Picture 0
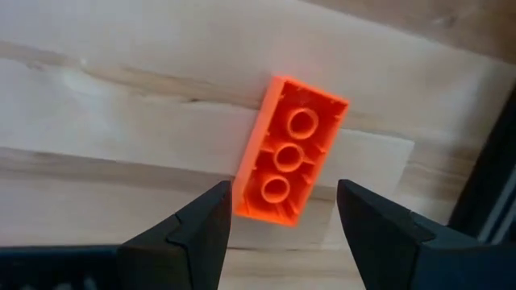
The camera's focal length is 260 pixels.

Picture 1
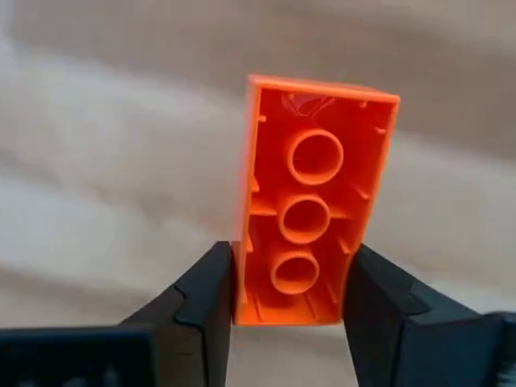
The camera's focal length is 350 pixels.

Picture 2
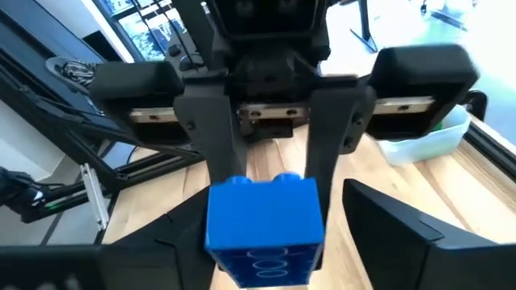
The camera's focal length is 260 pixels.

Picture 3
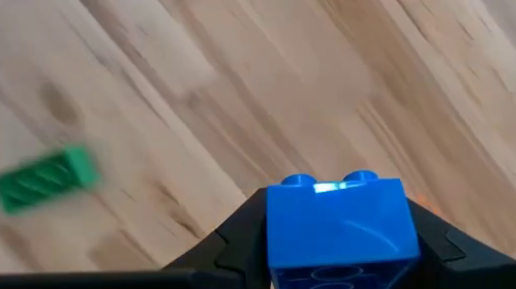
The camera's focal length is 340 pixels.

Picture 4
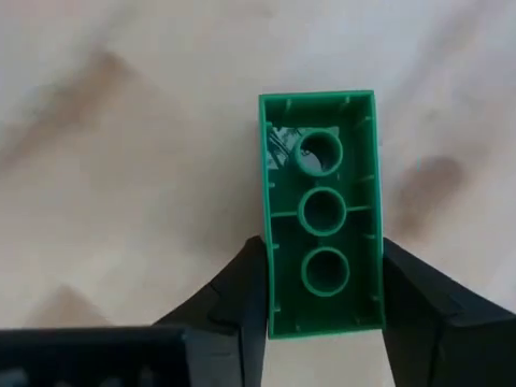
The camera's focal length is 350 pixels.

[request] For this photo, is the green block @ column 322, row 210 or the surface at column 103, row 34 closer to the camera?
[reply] The green block @ column 322, row 210.
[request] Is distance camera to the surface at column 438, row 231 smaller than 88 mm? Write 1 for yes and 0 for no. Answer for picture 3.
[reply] 1
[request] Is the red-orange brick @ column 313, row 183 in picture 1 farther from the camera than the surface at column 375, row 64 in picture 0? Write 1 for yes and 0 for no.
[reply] 0
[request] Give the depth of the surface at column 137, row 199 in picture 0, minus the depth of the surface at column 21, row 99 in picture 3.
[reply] -140 mm.
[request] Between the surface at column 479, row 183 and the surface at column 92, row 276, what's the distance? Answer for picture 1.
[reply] 167 mm.
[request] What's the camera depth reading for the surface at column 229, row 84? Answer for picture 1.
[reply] 134 mm.
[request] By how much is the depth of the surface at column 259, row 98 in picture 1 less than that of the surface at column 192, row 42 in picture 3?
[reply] 177 mm.
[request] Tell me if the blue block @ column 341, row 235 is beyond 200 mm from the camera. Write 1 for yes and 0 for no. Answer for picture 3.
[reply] 0
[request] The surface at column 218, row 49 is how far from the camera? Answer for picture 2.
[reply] 143 mm.
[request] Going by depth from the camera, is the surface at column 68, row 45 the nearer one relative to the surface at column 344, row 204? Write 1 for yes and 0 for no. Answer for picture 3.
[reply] 0
